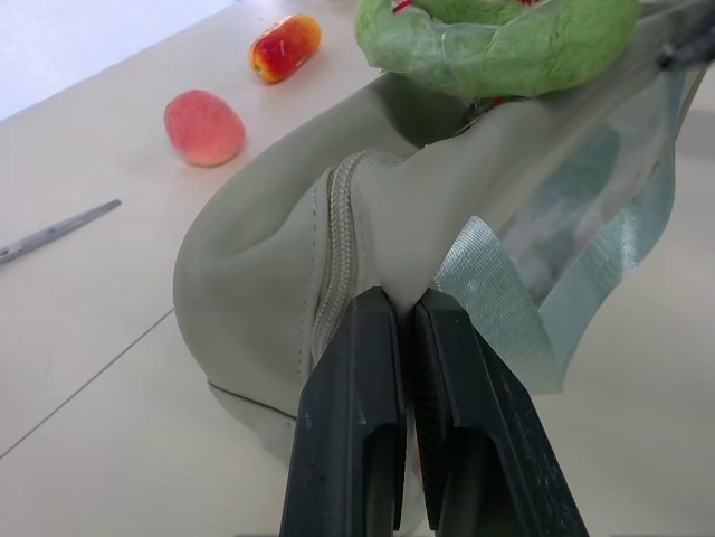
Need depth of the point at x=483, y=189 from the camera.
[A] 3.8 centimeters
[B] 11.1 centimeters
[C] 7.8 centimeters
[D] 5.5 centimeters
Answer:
[B]
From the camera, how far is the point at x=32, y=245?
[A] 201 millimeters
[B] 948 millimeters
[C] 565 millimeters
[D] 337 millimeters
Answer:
[D]
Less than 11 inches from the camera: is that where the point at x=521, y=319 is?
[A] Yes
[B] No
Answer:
[A]
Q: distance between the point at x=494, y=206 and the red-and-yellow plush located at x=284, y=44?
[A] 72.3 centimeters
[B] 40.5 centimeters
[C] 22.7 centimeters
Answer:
[B]
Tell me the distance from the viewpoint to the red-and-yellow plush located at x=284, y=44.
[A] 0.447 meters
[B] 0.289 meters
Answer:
[A]
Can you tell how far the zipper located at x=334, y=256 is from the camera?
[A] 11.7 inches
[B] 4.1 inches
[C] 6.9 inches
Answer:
[B]
